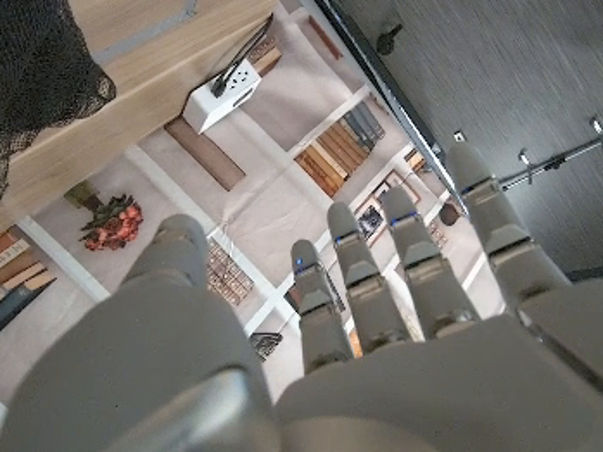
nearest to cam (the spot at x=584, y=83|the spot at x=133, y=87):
the spot at x=133, y=87
